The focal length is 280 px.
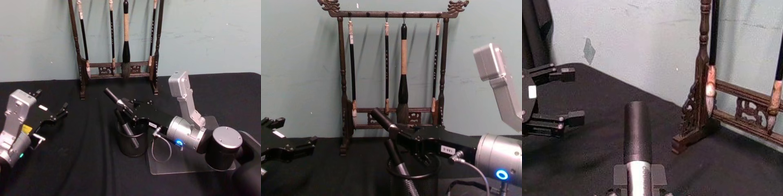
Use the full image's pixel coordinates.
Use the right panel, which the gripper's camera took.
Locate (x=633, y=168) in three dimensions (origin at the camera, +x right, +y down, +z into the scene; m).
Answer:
(-0.011, 0.039, 0.154)

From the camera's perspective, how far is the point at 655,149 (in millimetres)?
426

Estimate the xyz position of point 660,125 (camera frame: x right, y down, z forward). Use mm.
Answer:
(14, 48, 485)

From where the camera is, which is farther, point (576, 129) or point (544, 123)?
point (576, 129)

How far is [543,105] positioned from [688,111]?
332 millimetres

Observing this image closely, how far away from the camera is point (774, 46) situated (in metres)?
0.373

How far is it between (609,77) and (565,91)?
0.121 meters

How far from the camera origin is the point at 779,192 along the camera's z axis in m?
0.345

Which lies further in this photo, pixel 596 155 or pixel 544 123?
pixel 596 155

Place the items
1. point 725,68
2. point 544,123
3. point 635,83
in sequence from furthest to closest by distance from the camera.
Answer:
point 635,83
point 725,68
point 544,123

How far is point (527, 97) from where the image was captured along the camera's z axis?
0.991ft

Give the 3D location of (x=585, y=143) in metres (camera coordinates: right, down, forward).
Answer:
(-0.109, 0.074, 0.443)

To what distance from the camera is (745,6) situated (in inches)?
15.06

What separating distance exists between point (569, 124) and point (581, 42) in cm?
53.0

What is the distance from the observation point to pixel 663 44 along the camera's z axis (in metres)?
0.529

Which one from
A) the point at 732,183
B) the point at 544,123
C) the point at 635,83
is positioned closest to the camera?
the point at 544,123

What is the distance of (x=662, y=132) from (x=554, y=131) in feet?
0.703

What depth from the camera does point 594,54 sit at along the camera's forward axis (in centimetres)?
74.3

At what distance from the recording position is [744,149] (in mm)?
417

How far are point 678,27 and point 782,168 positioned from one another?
10.62 inches

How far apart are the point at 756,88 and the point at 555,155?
0.317 metres

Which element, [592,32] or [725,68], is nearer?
[725,68]

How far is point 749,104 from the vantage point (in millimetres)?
363
